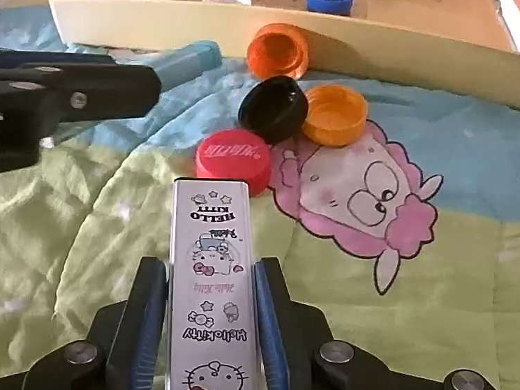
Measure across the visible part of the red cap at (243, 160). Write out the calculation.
True size ≈ 3.0 cm
Endpoints: (198, 146), (271, 170)
Apparent size = √((271 − 198)² + (170 − 146)²) = 77 px
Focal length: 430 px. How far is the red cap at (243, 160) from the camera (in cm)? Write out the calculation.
Distance from the camera = focal length × true size ÷ apparent size = 430 × 3.0 ÷ 77 = 16.8 cm
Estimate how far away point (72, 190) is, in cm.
17.6
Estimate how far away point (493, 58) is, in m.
0.175
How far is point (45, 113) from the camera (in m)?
0.088
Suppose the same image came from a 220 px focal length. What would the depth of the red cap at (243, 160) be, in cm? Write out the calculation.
Distance from the camera = focal length × true size ÷ apparent size = 220 × 3.0 ÷ 77 = 8.6 cm
